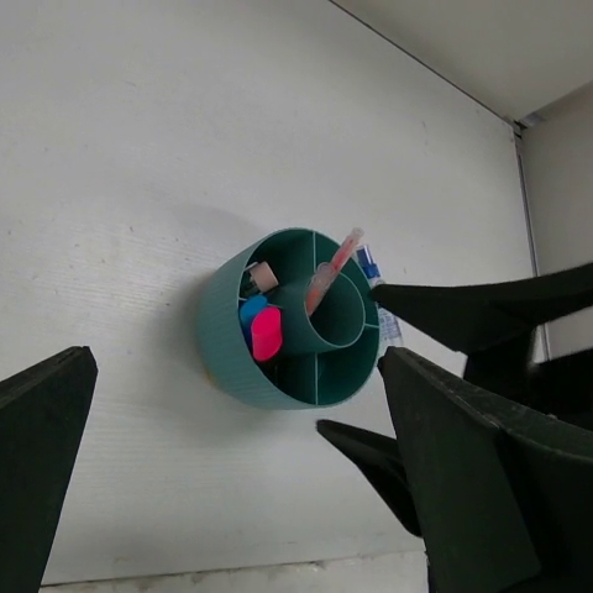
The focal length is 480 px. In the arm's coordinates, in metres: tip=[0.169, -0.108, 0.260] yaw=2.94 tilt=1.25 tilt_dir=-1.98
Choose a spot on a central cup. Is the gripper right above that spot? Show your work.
Central cup: pixel (345, 324)
Spot straight below the gripper: (63, 414)
Offset right in the picture ~ 0.191 m
Offset up in the picture ~ 0.073 m
Picture right, in the arm's axes = (cos(yaw), sin(yaw)) = (cos(2.94), sin(2.94)) = (-0.980, 0.200)
Picture up, in the arm's axes = (-sin(yaw), cos(yaw)) = (-0.200, -0.980)
Move = offset right * picture right + offset up * picture up = 0.191 * (-0.980, 0.200) + 0.073 * (-0.200, -0.980) = (-0.202, -0.033) m
Target = tip + move = (0.169, -0.108) + (-0.202, -0.033) = (-0.033, -0.141) m
Distance to move = sqrt((-0.202)**2 + (-0.033)**2) = 0.205 m
Lined up (within 0.02 m)? 0.205 >= 0.02, so no
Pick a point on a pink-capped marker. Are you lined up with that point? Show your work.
Pink-capped marker: pixel (267, 331)
Spot straight below the gripper: (63, 414)
Offset right in the picture ~ 0.107 m
Offset up in the picture ~ 0.054 m
Picture right, in the arm's axes = (cos(yaw), sin(yaw)) = (cos(2.94), sin(2.94)) = (-0.980, 0.200)
Picture up, in the arm's axes = (-sin(yaw), cos(yaw)) = (-0.200, -0.980)
Move = offset right * picture right + offset up * picture up = 0.107 * (-0.980, 0.200) + 0.054 * (-0.200, -0.980) = (-0.116, -0.032) m
Target = tip + move = (0.169, -0.108) + (-0.116, -0.032) = (0.053, -0.140) m
Distance to move = sqrt((-0.116)**2 + (-0.032)**2) = 0.120 m
Lined up (within 0.02 m)? 0.120 >= 0.02, so no
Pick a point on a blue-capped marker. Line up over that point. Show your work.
Blue-capped marker: pixel (251, 310)
Spot straight below the gripper: (63, 414)
Offset right in the picture ~ 0.101 m
Offset up in the picture ~ 0.071 m
Picture right, in the arm's axes = (cos(yaw), sin(yaw)) = (cos(2.94), sin(2.94)) = (-0.980, 0.200)
Picture up, in the arm's axes = (-sin(yaw), cos(yaw)) = (-0.200, -0.980)
Move = offset right * picture right + offset up * picture up = 0.101 * (-0.980, 0.200) + 0.071 * (-0.200, -0.980) = (-0.113, -0.049) m
Target = tip + move = (0.169, -0.108) + (-0.113, -0.049) = (0.056, -0.157) m
Distance to move = sqrt((-0.113)**2 + (-0.049)**2) = 0.123 m
Lined up already (within 0.02 m)? 0.123 >= 0.02, so no
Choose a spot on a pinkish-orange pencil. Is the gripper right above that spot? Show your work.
Pinkish-orange pencil: pixel (334, 268)
Spot straight below the gripper: (63, 414)
Offset right in the picture ~ 0.153 m
Offset up in the picture ~ 0.103 m
Picture right, in the arm's axes = (cos(yaw), sin(yaw)) = (cos(2.94), sin(2.94)) = (-0.980, 0.200)
Picture up, in the arm's axes = (-sin(yaw), cos(yaw)) = (-0.200, -0.980)
Move = offset right * picture right + offset up * picture up = 0.153 * (-0.980, 0.200) + 0.103 * (-0.200, -0.980) = (-0.171, -0.070) m
Target = tip + move = (0.169, -0.108) + (-0.171, -0.070) = (-0.002, -0.178) m
Distance to move = sqrt((-0.171)**2 + (-0.070)**2) = 0.185 m
Lined up (within 0.02 m)? 0.185 >= 0.02, so no
